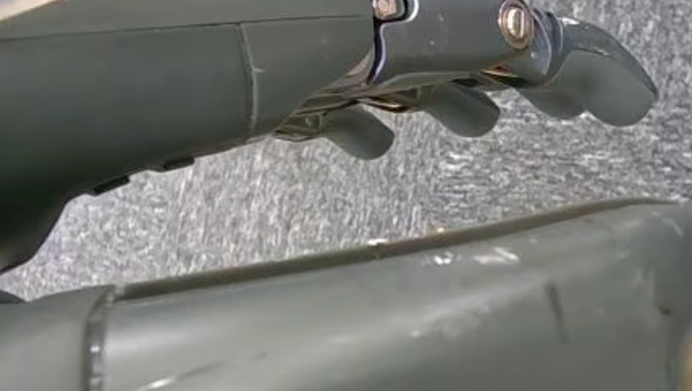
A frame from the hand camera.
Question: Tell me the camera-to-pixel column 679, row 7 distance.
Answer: 65.7 centimeters

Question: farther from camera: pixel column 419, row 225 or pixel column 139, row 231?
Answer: pixel column 139, row 231

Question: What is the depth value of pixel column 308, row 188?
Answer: 93.8 centimeters

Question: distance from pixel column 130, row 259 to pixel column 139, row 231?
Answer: 4.7 centimeters

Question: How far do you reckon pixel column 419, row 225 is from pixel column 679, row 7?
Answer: 36.2 centimeters

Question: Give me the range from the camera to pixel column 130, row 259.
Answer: 115.3 centimeters

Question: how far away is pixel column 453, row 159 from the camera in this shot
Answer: 80.2 centimeters

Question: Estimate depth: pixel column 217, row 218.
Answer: 103.9 centimeters

